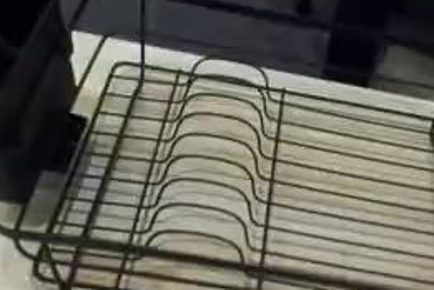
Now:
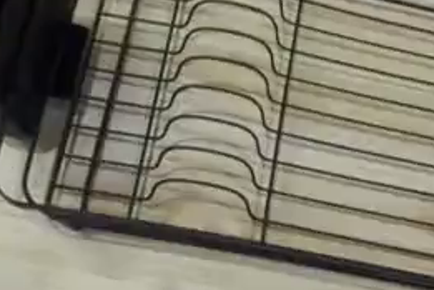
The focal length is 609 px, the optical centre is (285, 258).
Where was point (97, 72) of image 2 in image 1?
[93, 156]
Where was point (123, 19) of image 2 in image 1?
[120, 116]
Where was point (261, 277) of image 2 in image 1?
out of view
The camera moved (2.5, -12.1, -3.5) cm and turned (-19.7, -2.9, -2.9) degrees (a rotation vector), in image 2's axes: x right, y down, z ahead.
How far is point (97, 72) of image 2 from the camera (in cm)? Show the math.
Match in image 1: (93, 156)
Lens distortion: small
Corrected for the turn = (93, 156) rotated by (19.7, 2.9, 2.9) degrees = (116, -89)
Parallax in y = -89 - 72 = -161 px
Pixels from centre = -89 - 258 = -347 px
Depth = (focal length × move down - pixels from centre × move ahead) / parallax = (609 × (-12.1) - (-347) × (-3.5)) / (-161) = (-7368.9 - 1214.5) / (-161) = -8583.4 / (-161) = 53.3 cm
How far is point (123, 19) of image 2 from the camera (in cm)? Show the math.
Match in image 1: (120, 116)
Lens distortion: small
Corrected for the turn = (120, 116) rotated by (19.7, 2.9, 2.9) degrees = (144, -140)
Parallax in y = -140 - 19 = -159 px
Pixels from centre = -140 - 258 = -398 px
Depth = (focal length × move down - pixels from centre × move ahead) / parallax = (609 × (-12.1) - (-398) × (-3.5)) / (-159) = (-7368.9 - 1393) / (-159) = -8761.9 / (-159) = 55.1 cm
